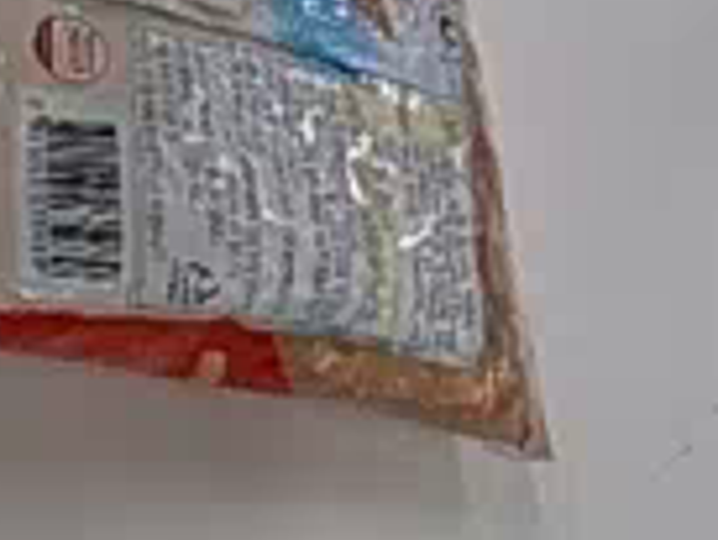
Camera-to-point (479,484) range? Give it in inches. No need to be exact. Number only. Answer: 11
Give me the range from the camera to point (484,511). Give it in inches. No need to be exact. Number only. Answer: 11
Which is more close to camera, point (626,254) or point (411,406)? Answer: point (411,406)
Point (479,484) is how far from point (65,290)? Give it in inches. No need to be exact. Number only. Answer: 5
What's the depth to point (165,86)? Give it in inches. No need to be exact. Number only. Answer: 9
Estimate the distance from the camera to point (191,28). Give it in inches. No need to be exact. Number only. Answer: 9
